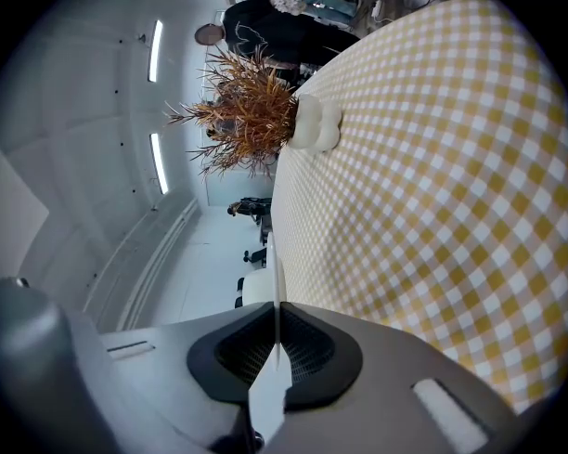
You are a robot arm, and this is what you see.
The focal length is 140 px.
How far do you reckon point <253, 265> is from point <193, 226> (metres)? 2.13
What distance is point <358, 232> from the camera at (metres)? 0.17
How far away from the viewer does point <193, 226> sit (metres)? 3.44
